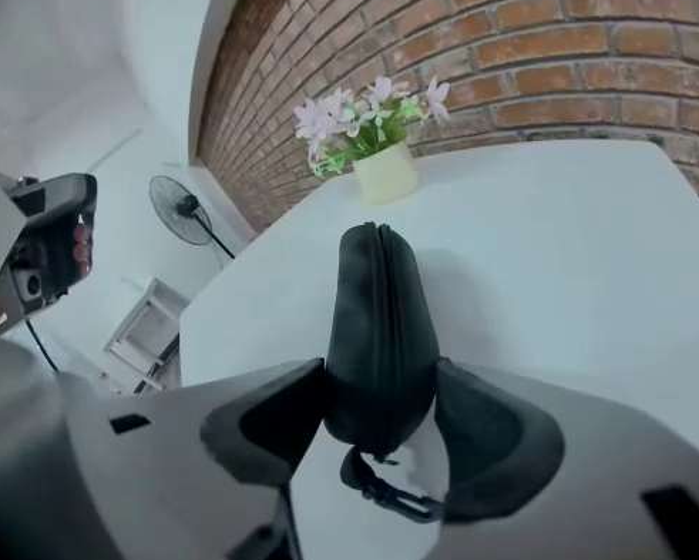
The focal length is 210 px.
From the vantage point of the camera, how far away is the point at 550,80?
0.167 metres

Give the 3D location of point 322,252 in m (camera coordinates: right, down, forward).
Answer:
(-0.041, -0.040, 0.323)

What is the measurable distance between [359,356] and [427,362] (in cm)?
3.5

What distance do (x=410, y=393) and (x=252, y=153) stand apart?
136.6cm

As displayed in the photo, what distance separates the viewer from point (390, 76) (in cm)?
34.8

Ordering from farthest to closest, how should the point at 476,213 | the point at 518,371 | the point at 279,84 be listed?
the point at 279,84
the point at 476,213
the point at 518,371

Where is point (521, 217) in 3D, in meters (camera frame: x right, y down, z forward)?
(0.171, -0.059, 0.167)

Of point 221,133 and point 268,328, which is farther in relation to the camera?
point 221,133

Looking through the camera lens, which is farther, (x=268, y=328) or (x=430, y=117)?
(x=430, y=117)

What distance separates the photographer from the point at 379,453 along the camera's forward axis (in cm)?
9.8

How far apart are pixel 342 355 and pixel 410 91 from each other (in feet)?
1.727

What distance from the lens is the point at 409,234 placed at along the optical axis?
24.3 centimetres

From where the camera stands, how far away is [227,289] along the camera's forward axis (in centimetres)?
43.6

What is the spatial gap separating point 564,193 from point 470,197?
4.43 inches

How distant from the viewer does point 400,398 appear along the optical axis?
9.4cm

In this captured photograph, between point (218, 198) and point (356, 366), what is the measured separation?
8.892 feet

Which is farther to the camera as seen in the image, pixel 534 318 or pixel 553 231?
pixel 553 231

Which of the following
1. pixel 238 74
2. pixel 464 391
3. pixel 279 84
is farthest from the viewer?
pixel 238 74

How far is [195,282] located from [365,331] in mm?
2871

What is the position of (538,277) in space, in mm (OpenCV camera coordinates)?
(141, 2, 125)

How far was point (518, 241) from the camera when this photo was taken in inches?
6.03

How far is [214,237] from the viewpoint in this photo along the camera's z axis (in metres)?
1.952

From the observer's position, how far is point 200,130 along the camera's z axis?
1.277 metres
